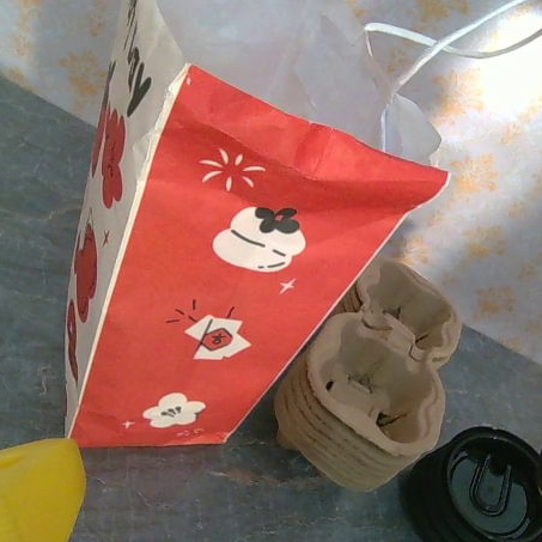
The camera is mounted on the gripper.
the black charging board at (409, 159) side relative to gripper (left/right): Can't see any black charging board
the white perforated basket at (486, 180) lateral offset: No white perforated basket in view
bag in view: 1
